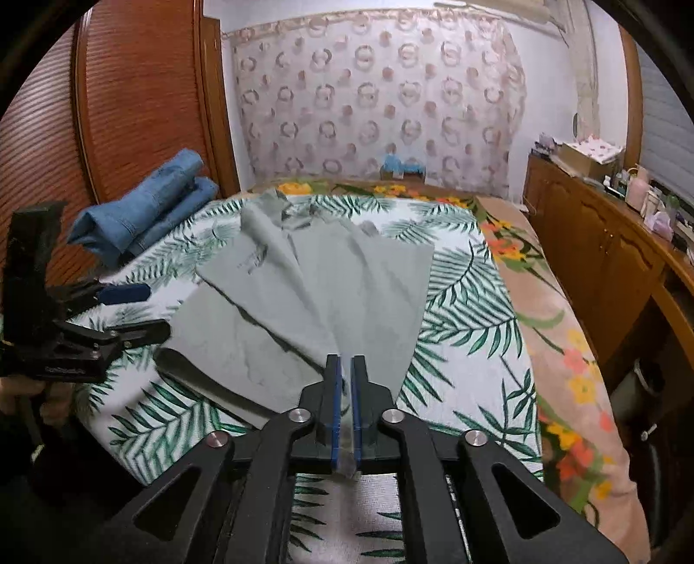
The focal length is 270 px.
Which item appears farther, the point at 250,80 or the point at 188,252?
the point at 250,80

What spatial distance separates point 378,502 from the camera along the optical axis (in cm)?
11.9

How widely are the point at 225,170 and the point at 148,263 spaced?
58.38 inches

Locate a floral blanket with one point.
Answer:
(542, 347)

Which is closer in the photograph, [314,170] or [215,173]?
[215,173]

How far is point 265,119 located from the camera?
1.973 meters

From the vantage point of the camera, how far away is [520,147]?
5.381ft

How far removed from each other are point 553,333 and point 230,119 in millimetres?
2694

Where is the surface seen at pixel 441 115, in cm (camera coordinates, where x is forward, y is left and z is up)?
(169.2, -76.9, 143.3)

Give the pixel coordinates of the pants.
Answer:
(312, 278)

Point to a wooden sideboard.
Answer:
(585, 243)

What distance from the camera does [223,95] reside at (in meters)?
1.697

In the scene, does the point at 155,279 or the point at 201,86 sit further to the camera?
the point at 201,86

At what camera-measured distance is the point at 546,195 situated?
1.481 metres

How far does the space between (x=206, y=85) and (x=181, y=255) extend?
1.383m

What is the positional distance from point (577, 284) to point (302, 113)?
239.9 centimetres

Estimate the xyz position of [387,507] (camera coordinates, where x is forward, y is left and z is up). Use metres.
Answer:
(0.116, -0.024, -0.117)

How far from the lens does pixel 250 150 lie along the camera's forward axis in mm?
2191

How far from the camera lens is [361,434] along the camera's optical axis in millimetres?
77

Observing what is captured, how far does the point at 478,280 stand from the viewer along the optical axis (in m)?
0.256
